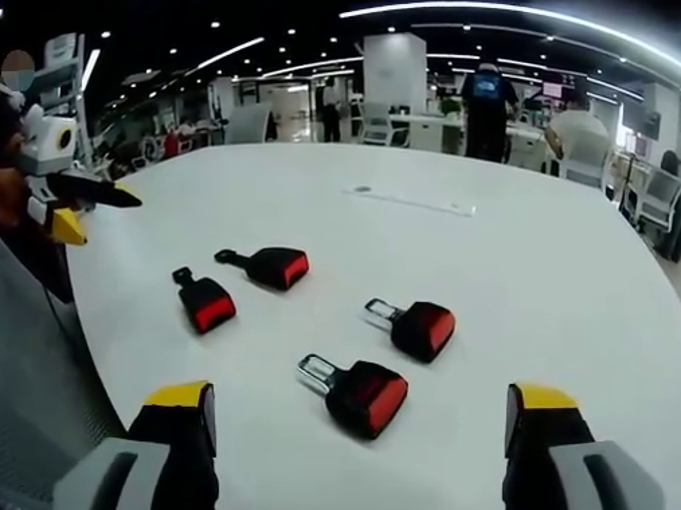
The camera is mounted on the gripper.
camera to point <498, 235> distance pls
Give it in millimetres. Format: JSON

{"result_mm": 452}

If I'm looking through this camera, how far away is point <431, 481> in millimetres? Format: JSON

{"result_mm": 142}

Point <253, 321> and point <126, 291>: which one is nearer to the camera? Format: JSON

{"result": "point <253, 321>"}

